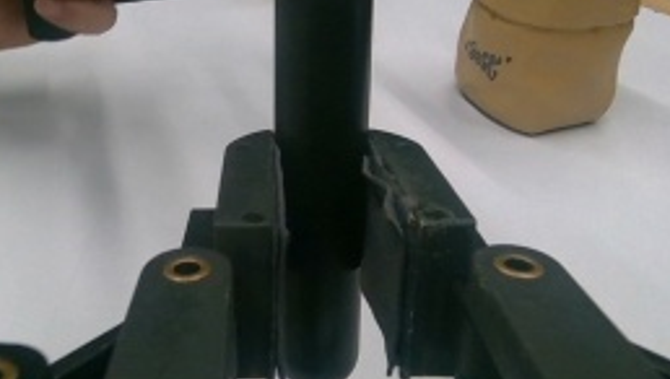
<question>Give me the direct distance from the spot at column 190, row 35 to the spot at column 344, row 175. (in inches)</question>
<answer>About 14.2 in.</answer>
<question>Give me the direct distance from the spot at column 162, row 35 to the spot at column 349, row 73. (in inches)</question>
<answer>About 14.5 in.</answer>
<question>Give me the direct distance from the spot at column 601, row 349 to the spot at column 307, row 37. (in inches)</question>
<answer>About 2.0 in.</answer>
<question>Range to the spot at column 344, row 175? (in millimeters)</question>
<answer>About 87 mm.</answer>
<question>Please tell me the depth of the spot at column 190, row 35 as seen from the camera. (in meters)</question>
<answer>About 0.410 m.</answer>
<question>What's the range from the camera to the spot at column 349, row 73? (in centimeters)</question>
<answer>About 8.0 cm.</answer>
